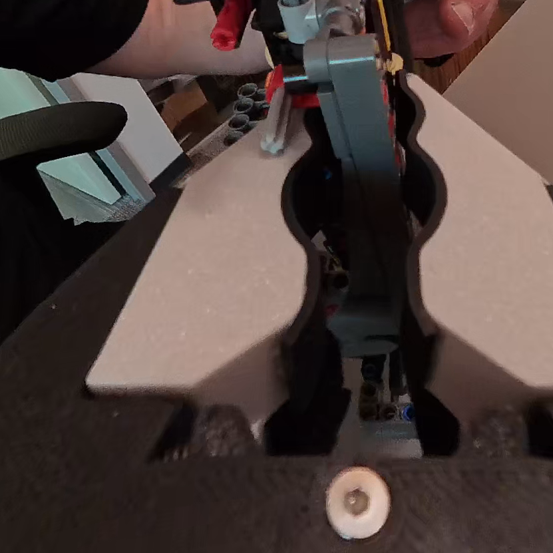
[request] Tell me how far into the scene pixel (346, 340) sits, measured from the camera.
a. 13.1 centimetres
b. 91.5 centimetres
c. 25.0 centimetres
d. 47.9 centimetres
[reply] a. 13.1 centimetres
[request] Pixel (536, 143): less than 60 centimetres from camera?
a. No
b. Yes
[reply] b. Yes
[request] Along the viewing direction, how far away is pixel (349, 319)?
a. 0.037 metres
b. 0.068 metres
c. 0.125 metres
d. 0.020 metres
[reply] c. 0.125 metres
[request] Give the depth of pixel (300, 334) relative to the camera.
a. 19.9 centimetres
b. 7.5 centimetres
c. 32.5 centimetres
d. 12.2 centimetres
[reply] b. 7.5 centimetres
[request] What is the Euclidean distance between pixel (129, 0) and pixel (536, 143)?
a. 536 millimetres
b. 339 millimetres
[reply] b. 339 millimetres
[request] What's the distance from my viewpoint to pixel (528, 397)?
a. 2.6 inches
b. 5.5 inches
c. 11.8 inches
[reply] a. 2.6 inches
